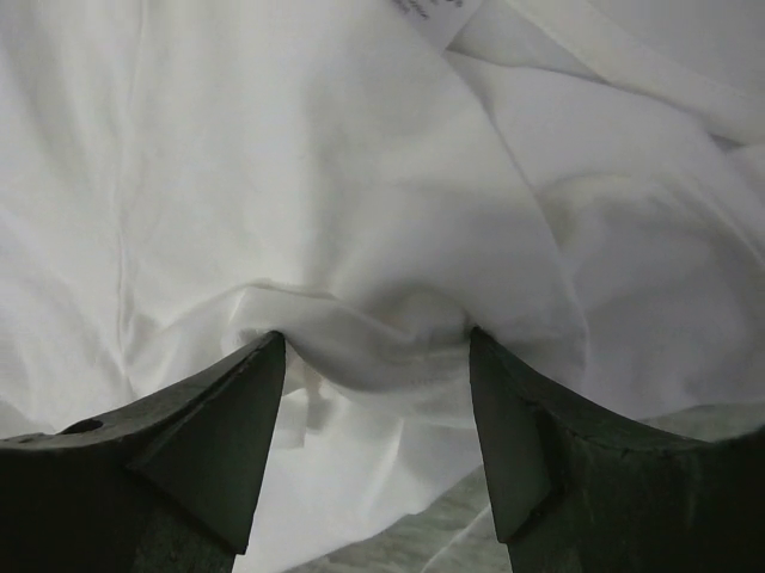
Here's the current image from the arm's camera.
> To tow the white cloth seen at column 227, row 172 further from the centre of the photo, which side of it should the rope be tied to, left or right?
left
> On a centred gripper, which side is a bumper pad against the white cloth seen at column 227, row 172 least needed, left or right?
right
